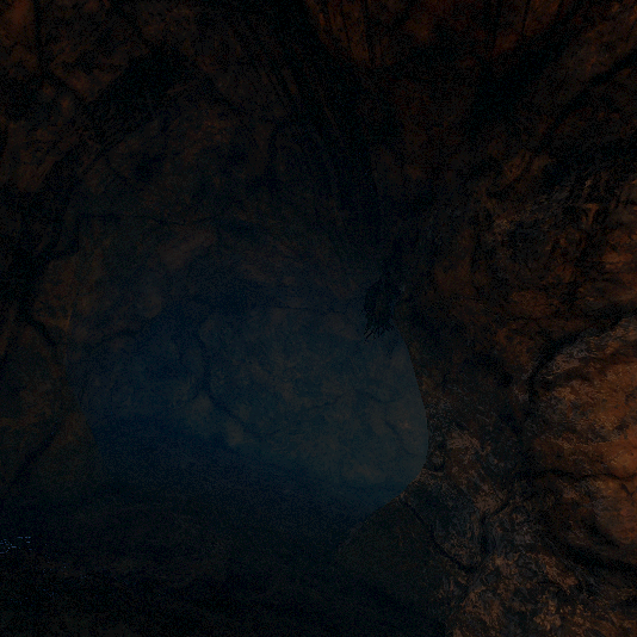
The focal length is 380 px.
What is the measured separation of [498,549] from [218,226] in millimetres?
6506

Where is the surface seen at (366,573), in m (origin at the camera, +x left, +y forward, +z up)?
(-0.57, 4.32, -2.99)

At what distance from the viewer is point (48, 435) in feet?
14.3

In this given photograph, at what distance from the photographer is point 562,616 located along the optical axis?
2.64 meters

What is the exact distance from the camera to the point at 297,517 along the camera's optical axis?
5.93 metres

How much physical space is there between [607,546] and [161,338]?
9.64 metres

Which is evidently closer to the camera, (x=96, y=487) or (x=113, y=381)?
(x=96, y=487)

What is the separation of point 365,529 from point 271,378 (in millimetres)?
6038

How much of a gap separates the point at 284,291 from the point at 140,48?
6.24 meters

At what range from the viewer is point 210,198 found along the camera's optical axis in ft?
19.8

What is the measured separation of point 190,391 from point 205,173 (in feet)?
20.2

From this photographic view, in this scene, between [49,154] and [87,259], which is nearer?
[49,154]

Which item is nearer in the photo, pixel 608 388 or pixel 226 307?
pixel 608 388

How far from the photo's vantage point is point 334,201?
6178 mm

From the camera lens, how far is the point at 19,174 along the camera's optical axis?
363 cm

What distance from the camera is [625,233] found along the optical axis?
266 centimetres

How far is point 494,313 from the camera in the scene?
3.69 meters

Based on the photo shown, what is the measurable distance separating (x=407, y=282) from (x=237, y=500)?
14.2 feet

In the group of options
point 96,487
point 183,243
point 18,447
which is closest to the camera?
point 18,447

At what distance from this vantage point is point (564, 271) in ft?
9.95

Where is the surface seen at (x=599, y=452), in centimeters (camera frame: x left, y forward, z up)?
(-211, 271, -101)

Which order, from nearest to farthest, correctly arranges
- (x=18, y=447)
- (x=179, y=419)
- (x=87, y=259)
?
(x=18, y=447), (x=87, y=259), (x=179, y=419)

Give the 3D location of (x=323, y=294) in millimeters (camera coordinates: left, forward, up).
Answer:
(-162, 9702, 601)
